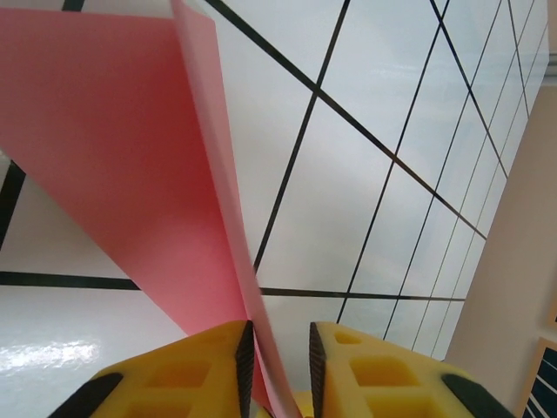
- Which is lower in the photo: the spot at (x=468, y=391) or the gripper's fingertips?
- the spot at (x=468, y=391)
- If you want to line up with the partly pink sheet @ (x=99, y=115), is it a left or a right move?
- left
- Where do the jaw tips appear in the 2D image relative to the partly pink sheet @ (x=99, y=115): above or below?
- below
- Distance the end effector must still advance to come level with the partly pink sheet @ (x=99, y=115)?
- ~3.0 centimeters
